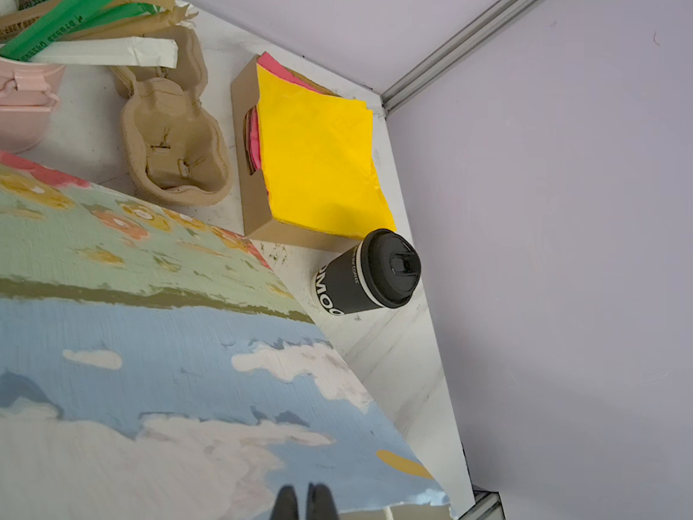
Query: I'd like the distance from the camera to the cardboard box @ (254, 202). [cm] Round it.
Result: 47
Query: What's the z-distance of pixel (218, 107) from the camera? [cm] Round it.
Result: 51
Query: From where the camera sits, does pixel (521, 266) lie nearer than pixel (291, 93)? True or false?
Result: false
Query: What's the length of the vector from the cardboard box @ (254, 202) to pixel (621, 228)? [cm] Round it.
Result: 52
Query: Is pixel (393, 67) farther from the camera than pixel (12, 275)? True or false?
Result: true
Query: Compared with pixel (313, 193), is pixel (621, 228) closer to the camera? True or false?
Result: false
